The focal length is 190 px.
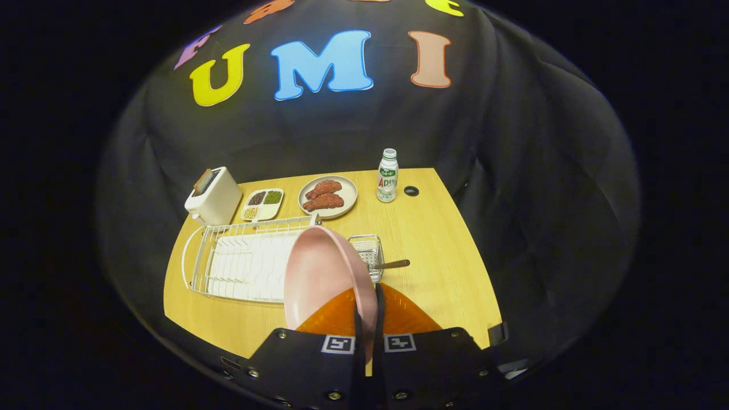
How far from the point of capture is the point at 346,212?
1.911ft

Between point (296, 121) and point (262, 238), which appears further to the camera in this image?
point (296, 121)

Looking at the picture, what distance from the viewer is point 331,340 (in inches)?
2.47

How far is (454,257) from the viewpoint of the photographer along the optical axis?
0.448 metres

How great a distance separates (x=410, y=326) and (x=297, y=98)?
69.9cm

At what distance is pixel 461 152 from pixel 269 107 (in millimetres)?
819

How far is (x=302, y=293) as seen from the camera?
21.6 cm

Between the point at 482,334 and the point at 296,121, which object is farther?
the point at 296,121

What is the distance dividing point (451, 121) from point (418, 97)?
183mm

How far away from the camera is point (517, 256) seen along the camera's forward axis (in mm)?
584

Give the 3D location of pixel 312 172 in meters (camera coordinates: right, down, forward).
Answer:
(-0.239, -0.192, 0.735)

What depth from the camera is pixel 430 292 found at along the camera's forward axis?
38.0cm

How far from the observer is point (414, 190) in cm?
64.7

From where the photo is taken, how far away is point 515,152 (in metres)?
0.517

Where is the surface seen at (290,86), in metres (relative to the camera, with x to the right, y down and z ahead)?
(-0.264, -0.479, 0.435)

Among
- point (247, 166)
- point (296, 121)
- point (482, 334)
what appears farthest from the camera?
point (247, 166)

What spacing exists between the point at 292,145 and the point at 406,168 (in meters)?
0.481

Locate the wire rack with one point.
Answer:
[239, 262]
